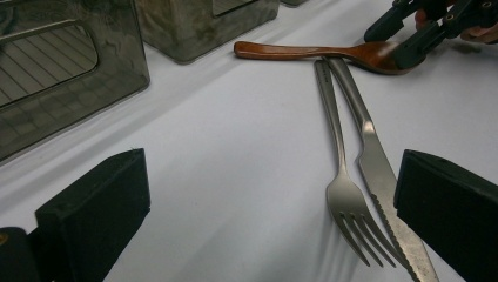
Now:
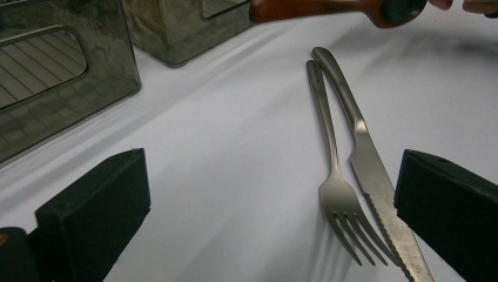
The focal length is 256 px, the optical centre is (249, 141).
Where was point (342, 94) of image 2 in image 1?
[350, 95]
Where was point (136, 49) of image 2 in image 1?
[146, 46]
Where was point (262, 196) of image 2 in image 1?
[269, 195]
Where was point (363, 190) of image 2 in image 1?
[370, 192]
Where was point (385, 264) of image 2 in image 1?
[393, 266]
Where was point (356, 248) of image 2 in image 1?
[363, 248]
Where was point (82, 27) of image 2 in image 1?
[95, 22]
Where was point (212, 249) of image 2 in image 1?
[218, 246]
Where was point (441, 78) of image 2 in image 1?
[450, 80]
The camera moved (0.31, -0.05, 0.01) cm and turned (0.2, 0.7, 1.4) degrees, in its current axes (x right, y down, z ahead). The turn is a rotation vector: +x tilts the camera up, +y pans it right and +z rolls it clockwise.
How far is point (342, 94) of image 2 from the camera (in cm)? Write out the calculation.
In image 1: (350, 95)
Lens distortion: small
With the camera's turn undone = (350, 95) rotated by (-0.2, -0.7, -1.4) degrees = (345, 94)
Disparity in x = 345 - 342 = 3 px, too small to triangulate
Depth ≈ 21.4 cm
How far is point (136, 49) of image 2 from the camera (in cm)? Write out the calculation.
In image 1: (146, 46)
Lens distortion: small
With the camera's turn undone = (146, 46) rotated by (-0.2, -0.7, -1.4) degrees = (140, 49)
Disparity in x = 140 - 136 = 4 px, too small to triangulate
Depth ≈ 23.7 cm
